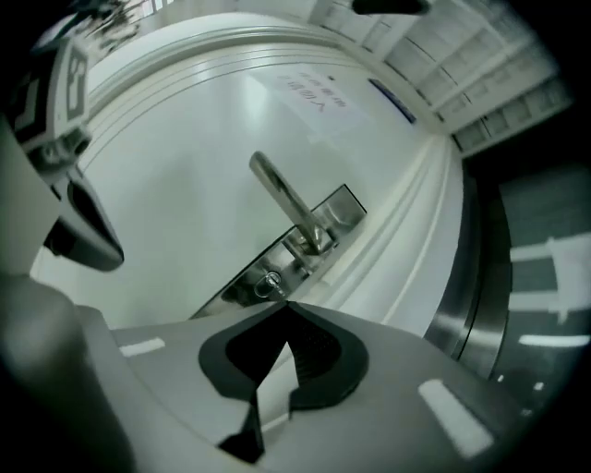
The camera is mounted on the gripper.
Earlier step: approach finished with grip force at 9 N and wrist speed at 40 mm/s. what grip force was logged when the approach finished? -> 9 N
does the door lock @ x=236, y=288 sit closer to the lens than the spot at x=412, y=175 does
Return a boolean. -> true
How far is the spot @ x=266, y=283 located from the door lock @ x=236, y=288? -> Close to 40 millimeters.
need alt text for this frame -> Fisheye wrist-camera view of a black-fingered gripper in front of a pale surface with metal hardware and a paper notice.
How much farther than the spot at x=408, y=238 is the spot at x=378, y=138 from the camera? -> 83 millimeters farther.
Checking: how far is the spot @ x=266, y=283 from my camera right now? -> The camera is 177 millimeters from the spot @ x=266, y=283.
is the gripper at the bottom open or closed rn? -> It looks closed or nearly closed, with the black fingers together in the middle.
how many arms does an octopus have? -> An octopus has eight arms.
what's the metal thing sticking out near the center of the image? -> It's a lever-style door handle mounted on a metal plate.
